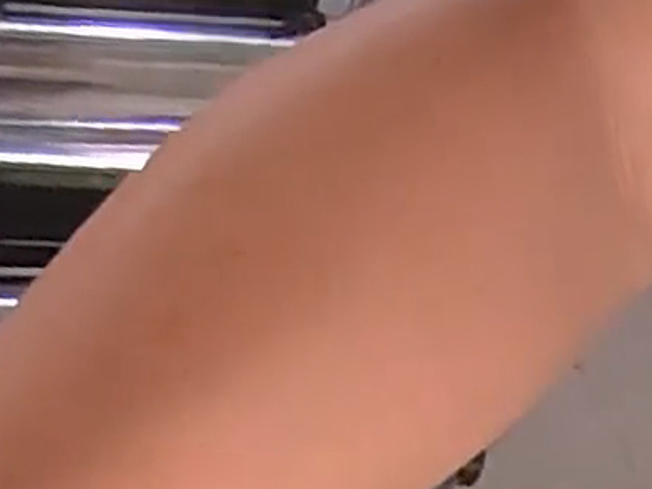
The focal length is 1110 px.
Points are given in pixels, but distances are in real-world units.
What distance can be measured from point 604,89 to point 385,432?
3.29 inches

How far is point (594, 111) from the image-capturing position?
234mm

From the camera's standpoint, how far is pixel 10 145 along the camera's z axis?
56.2cm

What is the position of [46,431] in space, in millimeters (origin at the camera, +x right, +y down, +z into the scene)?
(-45, 30, 177)

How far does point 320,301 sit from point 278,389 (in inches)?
0.67

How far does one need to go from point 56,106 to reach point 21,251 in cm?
9.0

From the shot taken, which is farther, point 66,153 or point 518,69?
point 66,153

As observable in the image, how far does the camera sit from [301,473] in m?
0.200

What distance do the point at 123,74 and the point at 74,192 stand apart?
70 mm

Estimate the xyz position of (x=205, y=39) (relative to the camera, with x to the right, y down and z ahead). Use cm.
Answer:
(-6.6, -11.3, 60.2)

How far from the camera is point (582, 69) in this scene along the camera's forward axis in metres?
0.235

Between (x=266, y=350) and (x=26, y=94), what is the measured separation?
424 millimetres

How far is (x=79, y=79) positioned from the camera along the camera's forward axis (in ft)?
1.929

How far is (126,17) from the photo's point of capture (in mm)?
606

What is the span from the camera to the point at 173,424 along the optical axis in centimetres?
18.2

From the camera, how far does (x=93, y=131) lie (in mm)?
559

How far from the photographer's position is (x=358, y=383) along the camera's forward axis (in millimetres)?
206

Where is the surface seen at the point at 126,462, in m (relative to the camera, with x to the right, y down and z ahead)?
(-0.032, 0.035, 0.178)

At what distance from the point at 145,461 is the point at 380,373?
0.164 ft
